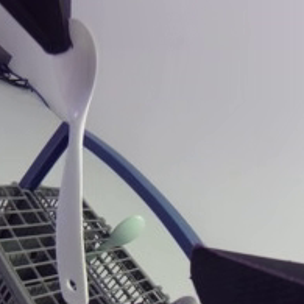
The surface at (8,233) — depth? 27 cm
Judge whether the surface at (5,298) lies more than 10 cm away from the camera. Write 1 for yes and 0 for no. 1
For this image, determine the depth of the surface at (20,295). 23 cm
Need the closer of the surface at (181,228) and the surface at (283,25) to the camera. The surface at (181,228)
The surface at (105,125) is how far from the camera? 87 cm
the camera and the surface at (5,200) less than 54 cm apart? Write 1 for yes and 0 for no. 1
